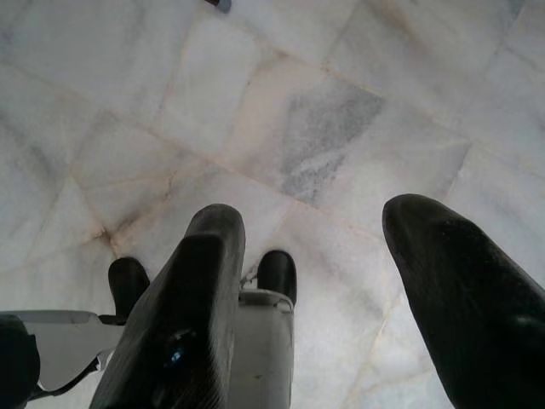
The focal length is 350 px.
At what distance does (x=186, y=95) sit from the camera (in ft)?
2.215

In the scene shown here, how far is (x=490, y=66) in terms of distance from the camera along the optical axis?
0.663 metres

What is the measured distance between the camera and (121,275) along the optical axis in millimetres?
634

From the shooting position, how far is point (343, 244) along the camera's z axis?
0.651 m

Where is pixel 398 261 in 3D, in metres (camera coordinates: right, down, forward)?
(0.034, 0.015, 0.093)

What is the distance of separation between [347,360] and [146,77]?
67.1 cm

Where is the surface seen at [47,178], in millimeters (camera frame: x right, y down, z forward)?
(-446, -51, 675)

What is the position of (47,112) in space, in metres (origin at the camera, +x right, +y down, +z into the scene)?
(-0.452, -0.185, 0.682)

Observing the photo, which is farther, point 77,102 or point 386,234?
point 77,102

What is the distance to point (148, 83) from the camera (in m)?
0.679

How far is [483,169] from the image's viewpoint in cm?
65.4

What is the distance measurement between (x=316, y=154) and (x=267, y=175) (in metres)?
0.101

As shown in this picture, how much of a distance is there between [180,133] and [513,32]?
2.231 feet

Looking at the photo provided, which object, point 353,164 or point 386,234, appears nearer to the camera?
point 386,234

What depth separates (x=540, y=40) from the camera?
0.663 m

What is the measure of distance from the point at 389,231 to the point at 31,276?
0.775m

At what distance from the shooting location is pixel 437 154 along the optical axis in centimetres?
65.8

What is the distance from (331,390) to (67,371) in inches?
18.06

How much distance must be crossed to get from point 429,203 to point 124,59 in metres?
0.742

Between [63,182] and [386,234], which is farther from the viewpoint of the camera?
[63,182]

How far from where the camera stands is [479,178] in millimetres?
654
